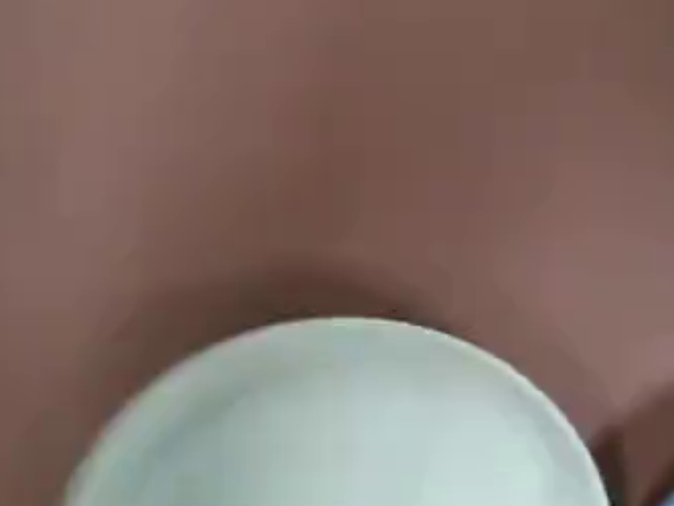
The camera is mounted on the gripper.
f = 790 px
Query: From this vantage point, how far off is pixel (310, 110)? Tell me briefly.
Result: The depth is 29.2 cm.
Query: what depth is pixel (308, 351) at
Tell me briefly.
Result: That's 28.2 cm.
Query: What's the distance to pixel (496, 209) from the camera position? Tell me briefly.
Result: About 30.2 cm from the camera.
Query: Need depth of pixel (517, 225) from the camera. Tell me briefly.
Result: 30.3 cm, roughly.
